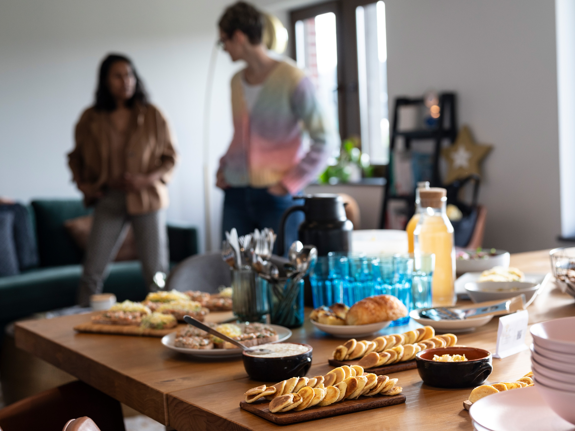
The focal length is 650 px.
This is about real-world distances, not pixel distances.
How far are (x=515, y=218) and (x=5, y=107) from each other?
3.48 meters

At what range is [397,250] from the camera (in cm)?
162

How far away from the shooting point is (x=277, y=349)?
970 millimetres

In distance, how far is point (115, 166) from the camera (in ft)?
10.9

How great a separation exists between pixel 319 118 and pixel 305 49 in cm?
348

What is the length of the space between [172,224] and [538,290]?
12.0 ft

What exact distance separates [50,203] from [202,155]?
4.92 feet

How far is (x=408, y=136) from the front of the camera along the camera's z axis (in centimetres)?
442

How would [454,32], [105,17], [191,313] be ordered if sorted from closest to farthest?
1. [191,313]
2. [454,32]
3. [105,17]

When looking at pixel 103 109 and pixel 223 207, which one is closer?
pixel 223 207

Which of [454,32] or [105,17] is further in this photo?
[105,17]

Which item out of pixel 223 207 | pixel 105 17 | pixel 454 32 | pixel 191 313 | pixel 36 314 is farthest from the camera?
pixel 105 17

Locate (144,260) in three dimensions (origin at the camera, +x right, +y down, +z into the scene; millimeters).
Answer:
(-735, 233, 3355)

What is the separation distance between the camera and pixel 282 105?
2.46 metres

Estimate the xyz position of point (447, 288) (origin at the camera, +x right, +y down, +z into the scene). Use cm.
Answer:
(34, 16, 140)

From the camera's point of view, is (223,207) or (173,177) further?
(173,177)

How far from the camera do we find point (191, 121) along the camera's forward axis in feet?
18.0

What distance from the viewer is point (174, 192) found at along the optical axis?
17.8ft

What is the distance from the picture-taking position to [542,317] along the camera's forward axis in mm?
1269

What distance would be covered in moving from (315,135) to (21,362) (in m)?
1.36

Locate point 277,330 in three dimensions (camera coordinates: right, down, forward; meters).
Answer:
(-0.02, 0.21, 1.19)

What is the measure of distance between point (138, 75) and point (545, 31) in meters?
2.24

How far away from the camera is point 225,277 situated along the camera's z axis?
79.4 inches
